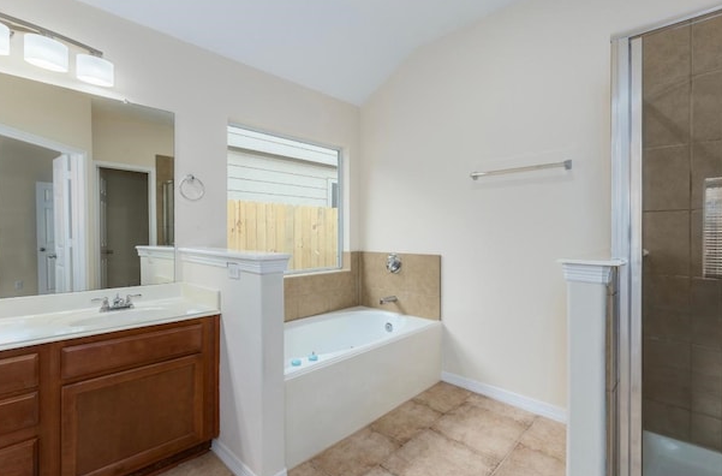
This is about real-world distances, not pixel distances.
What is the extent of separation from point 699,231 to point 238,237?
2.74 meters

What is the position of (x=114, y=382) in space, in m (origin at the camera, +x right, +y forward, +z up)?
(-1.11, 1.83, -0.66)

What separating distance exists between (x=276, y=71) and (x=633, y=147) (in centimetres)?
238

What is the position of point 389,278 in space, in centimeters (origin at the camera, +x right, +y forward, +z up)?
(25, 343, -35)

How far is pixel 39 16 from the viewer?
2.04 metres

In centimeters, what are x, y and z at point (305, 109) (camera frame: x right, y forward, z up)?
(-44, 324, 103)

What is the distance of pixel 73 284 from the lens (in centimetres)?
217

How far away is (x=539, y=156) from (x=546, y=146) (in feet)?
0.24

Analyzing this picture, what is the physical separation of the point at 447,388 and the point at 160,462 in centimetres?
190

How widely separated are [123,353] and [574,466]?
1.97 meters

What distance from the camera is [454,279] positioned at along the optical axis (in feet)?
9.83

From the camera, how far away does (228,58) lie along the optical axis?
275cm

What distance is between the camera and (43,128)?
211 centimetres

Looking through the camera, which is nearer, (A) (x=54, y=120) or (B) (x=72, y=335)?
(B) (x=72, y=335)

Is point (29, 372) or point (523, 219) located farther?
point (523, 219)

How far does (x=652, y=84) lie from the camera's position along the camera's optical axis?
1.71 metres

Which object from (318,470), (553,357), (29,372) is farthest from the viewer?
(553,357)

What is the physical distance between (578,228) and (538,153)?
54 centimetres

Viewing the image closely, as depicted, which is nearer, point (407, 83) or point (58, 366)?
point (58, 366)

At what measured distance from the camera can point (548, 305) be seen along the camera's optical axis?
2.52 meters

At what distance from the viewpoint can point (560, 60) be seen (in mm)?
2452

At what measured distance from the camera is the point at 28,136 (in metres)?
2.06

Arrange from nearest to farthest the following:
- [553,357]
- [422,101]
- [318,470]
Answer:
[318,470], [553,357], [422,101]
